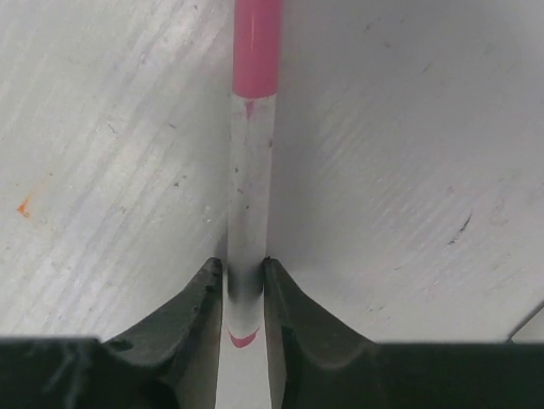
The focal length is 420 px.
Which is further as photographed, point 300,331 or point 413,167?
point 413,167

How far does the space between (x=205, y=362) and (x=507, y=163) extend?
4.30 inches

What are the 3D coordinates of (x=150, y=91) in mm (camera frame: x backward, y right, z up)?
(-121, -36, 33)

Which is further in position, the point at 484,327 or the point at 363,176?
the point at 484,327

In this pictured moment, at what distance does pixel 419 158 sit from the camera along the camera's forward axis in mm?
133

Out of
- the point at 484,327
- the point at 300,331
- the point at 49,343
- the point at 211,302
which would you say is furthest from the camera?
the point at 484,327

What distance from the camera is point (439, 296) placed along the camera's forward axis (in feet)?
0.515

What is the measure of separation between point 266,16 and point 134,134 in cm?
5.2

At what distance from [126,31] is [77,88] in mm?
23

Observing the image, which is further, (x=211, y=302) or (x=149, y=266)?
(x=149, y=266)

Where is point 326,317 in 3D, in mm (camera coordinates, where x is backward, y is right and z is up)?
(-92, 12, -25)

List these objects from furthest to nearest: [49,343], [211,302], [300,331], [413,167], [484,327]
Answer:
[484,327] > [413,167] > [211,302] > [300,331] > [49,343]

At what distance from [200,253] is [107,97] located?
6.0 centimetres

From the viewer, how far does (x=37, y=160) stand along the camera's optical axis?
0.425 ft

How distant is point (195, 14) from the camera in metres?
0.113

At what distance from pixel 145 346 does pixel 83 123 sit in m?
0.082

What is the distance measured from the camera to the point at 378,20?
4.52 inches

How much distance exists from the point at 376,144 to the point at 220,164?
4.9 centimetres

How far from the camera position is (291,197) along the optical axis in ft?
0.452

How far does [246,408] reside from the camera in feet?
0.601

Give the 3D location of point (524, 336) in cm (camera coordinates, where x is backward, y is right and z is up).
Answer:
(-16.1, 9.5, -5.0)

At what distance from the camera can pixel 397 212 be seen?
0.463ft

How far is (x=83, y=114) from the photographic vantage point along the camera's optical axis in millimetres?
123
